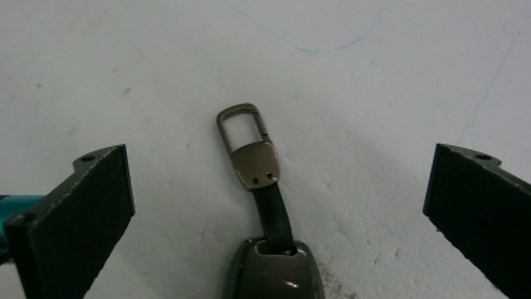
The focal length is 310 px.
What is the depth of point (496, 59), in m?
0.173
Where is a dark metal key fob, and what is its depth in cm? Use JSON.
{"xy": [275, 282], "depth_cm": 11.5}
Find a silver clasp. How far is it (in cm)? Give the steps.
Location: (254, 158)
Edge pixels: (229, 154), (269, 138)
Apparent size = sqrt((269 - 229)^2 + (154 - 138)^2) = 43 px
Physical size ≈ 2.0 cm
Distance from the camera = focal length * physical size / apparent size = 310 * 2.0 / 43 = 14.4 cm
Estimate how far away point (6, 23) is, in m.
0.164
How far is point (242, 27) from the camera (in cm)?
17.1
